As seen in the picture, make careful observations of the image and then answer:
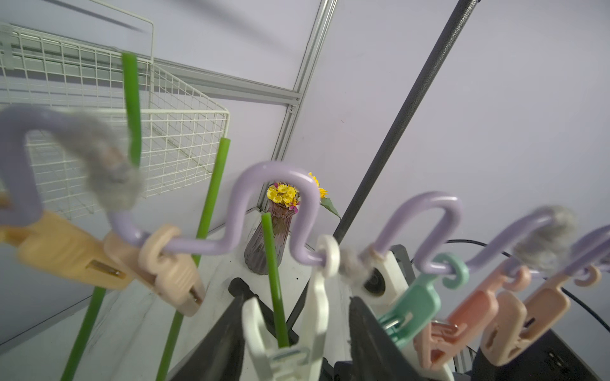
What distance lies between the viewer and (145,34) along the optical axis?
0.28m

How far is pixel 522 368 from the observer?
0.15 m

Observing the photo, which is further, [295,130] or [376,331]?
[295,130]

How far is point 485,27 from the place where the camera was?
0.45 m

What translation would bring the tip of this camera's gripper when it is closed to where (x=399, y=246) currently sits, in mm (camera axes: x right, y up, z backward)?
(82, 5, -82)

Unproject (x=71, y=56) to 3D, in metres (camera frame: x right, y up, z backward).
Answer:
(-0.233, 0.125, -0.217)

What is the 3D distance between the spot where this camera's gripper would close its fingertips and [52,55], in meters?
0.31

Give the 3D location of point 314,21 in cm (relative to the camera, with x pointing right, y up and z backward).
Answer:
(4.0, 41.8, -57.3)

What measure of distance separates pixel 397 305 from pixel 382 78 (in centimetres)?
56.3

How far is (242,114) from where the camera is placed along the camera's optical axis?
0.52m

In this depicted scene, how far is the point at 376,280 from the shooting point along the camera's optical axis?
157 millimetres

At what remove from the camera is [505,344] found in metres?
0.14

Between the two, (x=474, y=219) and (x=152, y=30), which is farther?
(x=474, y=219)

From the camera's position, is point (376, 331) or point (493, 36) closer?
point (376, 331)

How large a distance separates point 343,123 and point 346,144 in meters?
0.06

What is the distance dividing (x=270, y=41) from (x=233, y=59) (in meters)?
0.11

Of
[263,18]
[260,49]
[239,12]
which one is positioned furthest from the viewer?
[260,49]

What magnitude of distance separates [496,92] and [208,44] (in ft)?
1.94

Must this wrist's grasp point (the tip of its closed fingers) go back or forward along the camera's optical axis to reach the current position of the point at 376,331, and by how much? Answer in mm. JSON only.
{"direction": "back", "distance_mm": 22}

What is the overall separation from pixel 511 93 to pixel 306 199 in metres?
0.62

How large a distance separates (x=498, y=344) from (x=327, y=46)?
0.66 metres

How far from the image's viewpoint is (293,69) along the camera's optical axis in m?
0.60

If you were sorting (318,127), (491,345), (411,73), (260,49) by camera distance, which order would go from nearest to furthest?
(491,345) < (260,49) < (411,73) < (318,127)

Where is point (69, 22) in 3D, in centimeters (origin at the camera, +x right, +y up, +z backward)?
(-24.2, 16.3, -22.4)

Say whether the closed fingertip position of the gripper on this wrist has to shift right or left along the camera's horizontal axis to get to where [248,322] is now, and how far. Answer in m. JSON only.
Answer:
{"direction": "left", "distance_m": 0.018}

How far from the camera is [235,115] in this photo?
0.50 meters

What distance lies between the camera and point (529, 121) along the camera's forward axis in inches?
17.73
